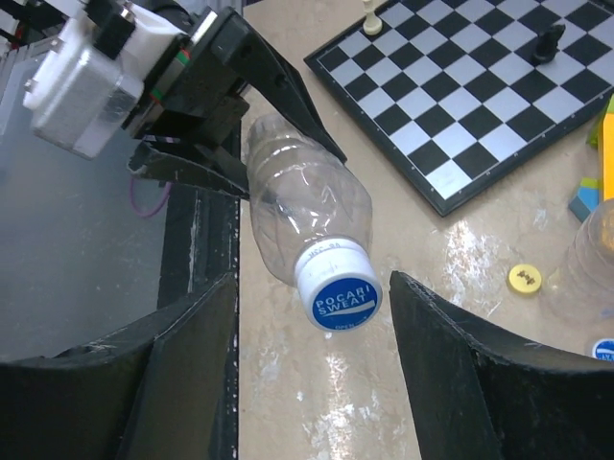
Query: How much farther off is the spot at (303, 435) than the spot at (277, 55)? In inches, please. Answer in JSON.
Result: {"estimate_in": 5.9}
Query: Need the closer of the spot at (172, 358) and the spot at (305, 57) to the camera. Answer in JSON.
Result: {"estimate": "spot at (172, 358)"}
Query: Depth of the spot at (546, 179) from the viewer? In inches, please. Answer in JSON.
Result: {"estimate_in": 15.7}
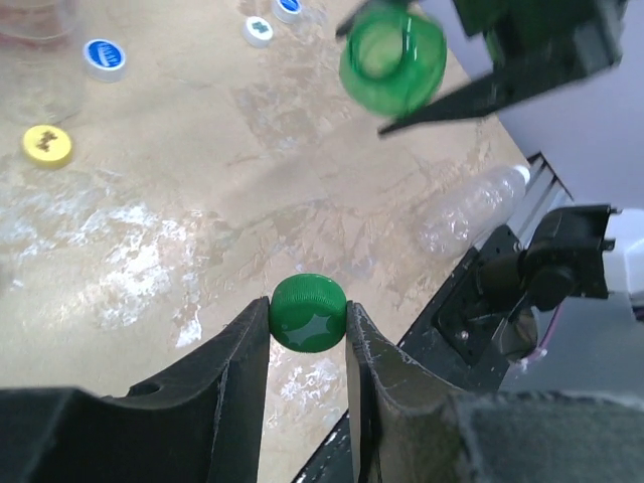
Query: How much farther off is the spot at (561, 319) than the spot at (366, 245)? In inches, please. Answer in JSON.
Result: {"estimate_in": 4.9}
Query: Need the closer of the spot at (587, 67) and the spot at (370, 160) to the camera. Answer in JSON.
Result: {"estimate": "spot at (587, 67)"}
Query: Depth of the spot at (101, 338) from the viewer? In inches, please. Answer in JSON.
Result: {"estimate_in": 10.6}
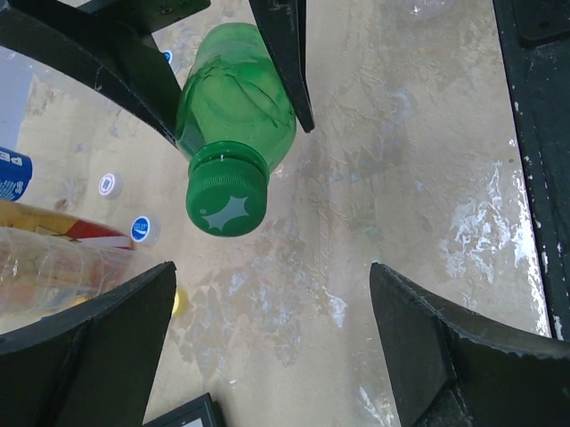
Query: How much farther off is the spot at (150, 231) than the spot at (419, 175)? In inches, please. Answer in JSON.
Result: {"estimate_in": 3.9}
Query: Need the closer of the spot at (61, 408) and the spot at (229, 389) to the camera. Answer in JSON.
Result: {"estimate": "spot at (61, 408)"}
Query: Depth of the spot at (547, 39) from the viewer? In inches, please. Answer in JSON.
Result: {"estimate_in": 10.0}
